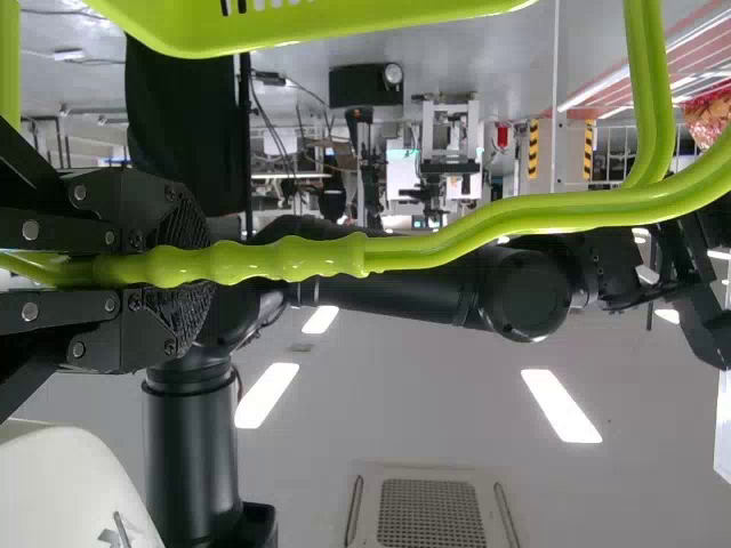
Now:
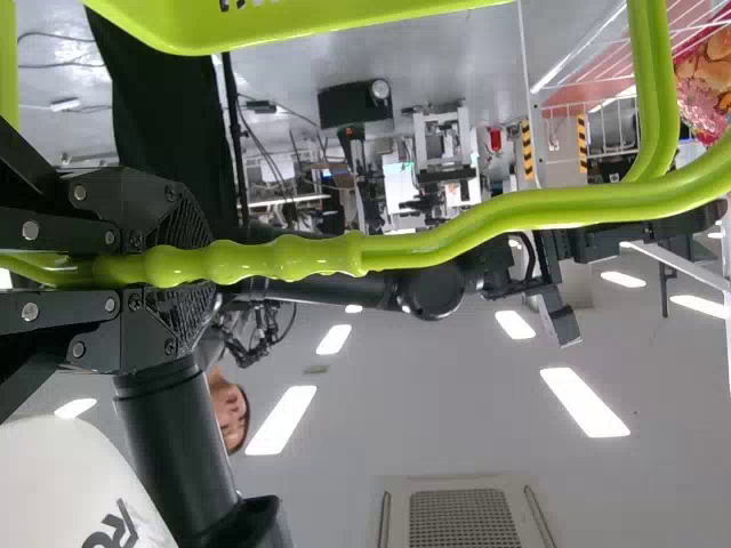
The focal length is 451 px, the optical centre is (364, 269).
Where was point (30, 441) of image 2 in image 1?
[33, 458]
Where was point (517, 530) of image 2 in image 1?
[484, 525]
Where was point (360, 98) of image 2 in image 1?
[372, 81]
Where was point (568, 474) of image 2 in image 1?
[538, 475]
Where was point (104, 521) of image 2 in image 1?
[100, 536]
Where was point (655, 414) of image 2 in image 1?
[628, 425]
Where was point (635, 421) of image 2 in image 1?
[609, 430]
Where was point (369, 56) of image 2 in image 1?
[386, 39]
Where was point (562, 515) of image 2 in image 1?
[528, 514]
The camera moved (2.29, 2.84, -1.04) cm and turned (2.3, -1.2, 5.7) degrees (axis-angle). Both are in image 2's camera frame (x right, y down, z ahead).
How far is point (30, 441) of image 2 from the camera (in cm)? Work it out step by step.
Match in image 1: (33, 458)
Lens distortion: small
Corrected for the turn = (33, 458) rotated by (-2.3, 1.2, -5.7) degrees = (62, 509)
Parallax in y = 509 − 441 = 68 px
Pixels from centre = 509 − 269 = 240 px
Depth = (focal length × move down − pixels from centre × move ahead) / parallax = (451 × 2.84 − 240 × (-1.04)) / 68 = (1280.84 − (-249.6)) / 68 = 1530.44 / 68 = 22.5 cm
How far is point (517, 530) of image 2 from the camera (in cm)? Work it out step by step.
Match in image 1: (484, 525)
Lens distortion: small
Corrected for the turn = (484, 525) rotated by (-2.3, 1.2, -5.7) degrees = (524, 537)
Parallax in x = 524 − 517 = 7 px, too small to triangulate
Estimated depth ≈ 221.9 cm
